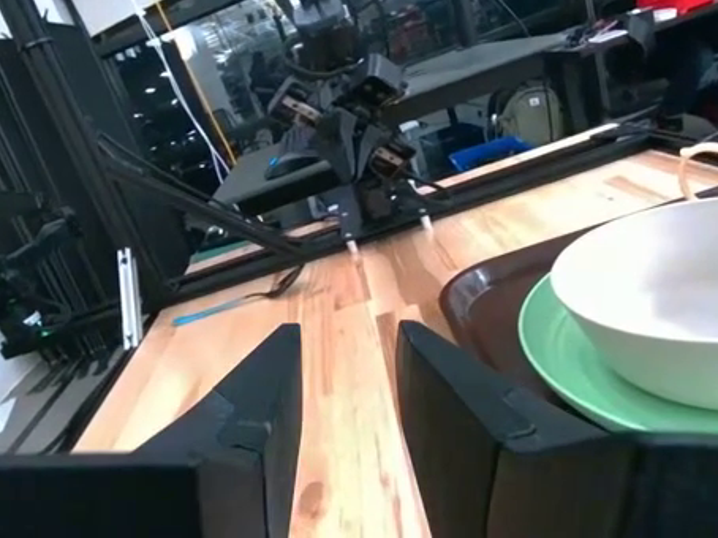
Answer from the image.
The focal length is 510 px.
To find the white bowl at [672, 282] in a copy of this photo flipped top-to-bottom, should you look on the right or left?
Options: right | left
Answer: right
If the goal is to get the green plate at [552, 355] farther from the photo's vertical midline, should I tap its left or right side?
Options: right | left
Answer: left
